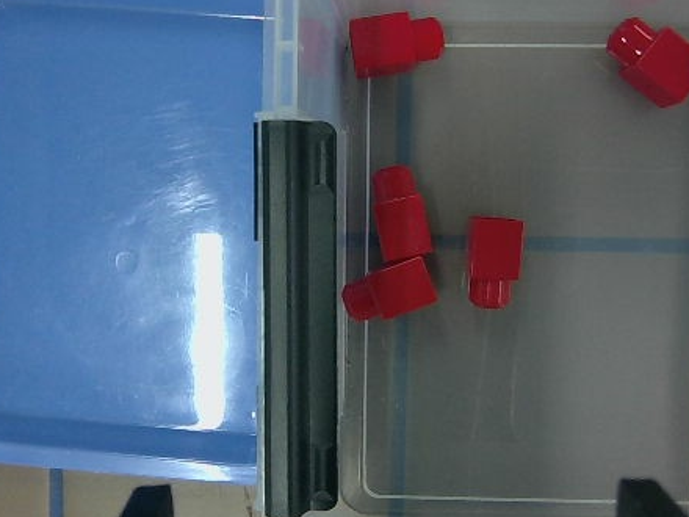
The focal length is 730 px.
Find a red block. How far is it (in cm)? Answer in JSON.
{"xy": [495, 242], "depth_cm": 45.1}
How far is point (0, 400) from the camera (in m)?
0.508
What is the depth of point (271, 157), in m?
0.313
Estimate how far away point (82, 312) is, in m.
0.501
